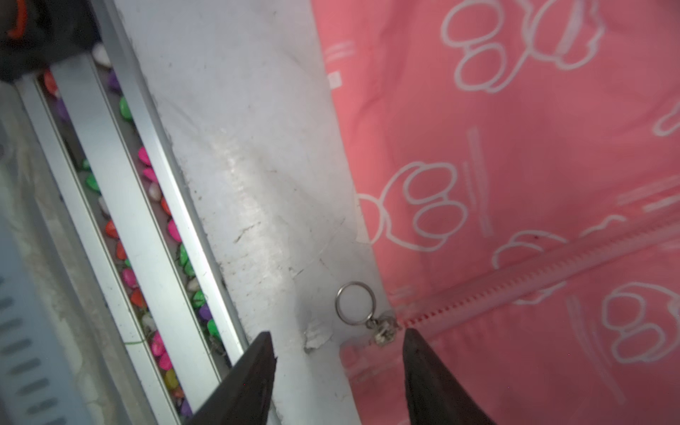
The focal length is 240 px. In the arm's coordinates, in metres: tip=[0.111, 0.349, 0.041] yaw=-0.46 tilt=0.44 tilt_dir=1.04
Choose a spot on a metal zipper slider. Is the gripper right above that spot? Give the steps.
Metal zipper slider: at (384, 330)
Going straight down, the gripper lands at: (335, 312)
Error right in the image ≈ 0.025 m
Error up in the image ≈ -0.009 m
Image right, in the arm's axes = (cos(yaw), sin(yaw)) = (cos(-0.46), sin(-0.46)) = (0.896, -0.444)
Image up, in the arm's axes = (-sin(yaw), cos(yaw)) = (0.444, 0.896)
Move = error right * image right + error up * image up = 0.025 * (0.896, -0.444) + (-0.009) * (0.444, 0.896) = (0.018, -0.019) m
Goal = tip + move = (0.111, 0.349) + (0.018, -0.019) = (0.129, 0.330) m
Length of the move = sqrt(0.018^2 + (-0.019)^2) = 0.026 m
Lined up (within 0.02 m)? 0.026 >= 0.02, so no
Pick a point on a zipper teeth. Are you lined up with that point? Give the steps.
Zipper teeth: at (533, 272)
Going straight down, the gripper lands at: (335, 312)
Error right in the image ≈ 0.101 m
Error up in the image ≈ 0.021 m
Image right, in the arm's axes = (cos(yaw), sin(yaw)) = (cos(-0.46), sin(-0.46)) = (0.896, -0.444)
Image up, in the arm's axes = (-sin(yaw), cos(yaw)) = (0.444, 0.896)
Move = error right * image right + error up * image up = 0.101 * (0.896, -0.444) + 0.021 * (0.444, 0.896) = (0.100, -0.026) m
Goal = tip + move = (0.111, 0.349) + (0.100, -0.026) = (0.211, 0.323) m
Length of the move = sqrt(0.100^2 + (-0.026)^2) = 0.103 m
Lined up (within 0.02 m)? 0.103 >= 0.02, so no
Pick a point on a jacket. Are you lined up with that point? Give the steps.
Jacket: at (514, 165)
Going straight down, the gripper lands at: (335, 312)
Error right in the image ≈ 0.087 m
Error up in the image ≈ 0.071 m
Image right, in the arm's axes = (cos(yaw), sin(yaw)) = (cos(-0.46), sin(-0.46)) = (0.896, -0.444)
Image up, in the arm's axes = (-sin(yaw), cos(yaw)) = (0.444, 0.896)
Move = error right * image right + error up * image up = 0.087 * (0.896, -0.444) + 0.071 * (0.444, 0.896) = (0.109, 0.025) m
Goal = tip + move = (0.111, 0.349) + (0.109, 0.025) = (0.220, 0.374) m
Length of the move = sqrt(0.109^2 + 0.025^2) = 0.112 m
Lined up (within 0.02 m)? 0.112 >= 0.02, so no
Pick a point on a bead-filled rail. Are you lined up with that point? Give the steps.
Bead-filled rail: at (147, 206)
Going straight down, the gripper lands at: (335, 312)
Error right in the image ≈ -0.093 m
Error up in the image ≈ 0.051 m
Image right, in the arm's axes = (cos(yaw), sin(yaw)) = (cos(-0.46), sin(-0.46)) = (0.896, -0.444)
Image up, in the arm's axes = (-sin(yaw), cos(yaw)) = (0.444, 0.896)
Move = error right * image right + error up * image up = -0.093 * (0.896, -0.444) + 0.051 * (0.444, 0.896) = (-0.061, 0.087) m
Goal = tip + move = (0.111, 0.349) + (-0.061, 0.087) = (0.050, 0.436) m
Length of the move = sqrt((-0.061)^2 + 0.087^2) = 0.106 m
Lined up (within 0.02 m)? 0.106 >= 0.02, so no
